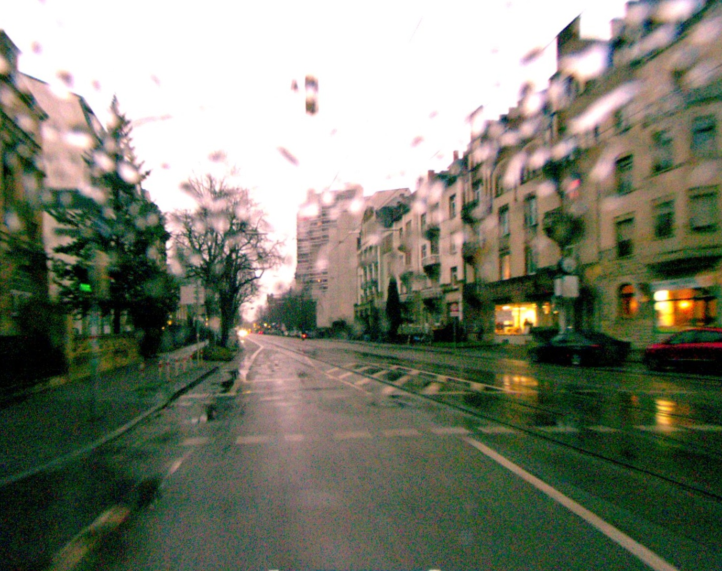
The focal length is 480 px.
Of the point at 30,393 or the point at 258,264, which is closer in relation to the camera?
the point at 30,393

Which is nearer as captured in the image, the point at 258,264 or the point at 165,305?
the point at 165,305

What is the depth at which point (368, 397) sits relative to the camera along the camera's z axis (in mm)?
11170

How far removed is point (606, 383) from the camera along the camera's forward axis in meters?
14.7

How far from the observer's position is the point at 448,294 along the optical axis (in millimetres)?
50098

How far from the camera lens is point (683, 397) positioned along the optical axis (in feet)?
39.2

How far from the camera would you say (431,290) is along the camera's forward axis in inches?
2025

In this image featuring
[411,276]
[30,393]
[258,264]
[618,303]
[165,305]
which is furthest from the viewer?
[411,276]

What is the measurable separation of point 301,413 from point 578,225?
27.6 meters

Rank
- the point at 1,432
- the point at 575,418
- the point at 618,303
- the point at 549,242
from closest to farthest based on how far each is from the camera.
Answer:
1. the point at 1,432
2. the point at 575,418
3. the point at 618,303
4. the point at 549,242

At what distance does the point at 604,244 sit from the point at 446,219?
846 inches

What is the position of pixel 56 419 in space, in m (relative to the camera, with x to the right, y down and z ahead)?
(-5.82, 2.53, 8.01)

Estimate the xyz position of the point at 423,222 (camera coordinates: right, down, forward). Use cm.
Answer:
(638, -700, 5786)

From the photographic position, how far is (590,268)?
31.8 meters

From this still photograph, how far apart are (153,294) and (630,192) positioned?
83.8ft

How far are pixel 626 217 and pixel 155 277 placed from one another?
25171 millimetres

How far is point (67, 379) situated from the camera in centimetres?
1208

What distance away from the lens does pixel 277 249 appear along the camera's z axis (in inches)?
2090

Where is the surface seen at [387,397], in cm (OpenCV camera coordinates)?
(52, 262, 1121)

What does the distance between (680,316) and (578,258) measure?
8332 millimetres

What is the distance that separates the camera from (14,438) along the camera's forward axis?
21.3 ft

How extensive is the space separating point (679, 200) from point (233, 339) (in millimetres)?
30379
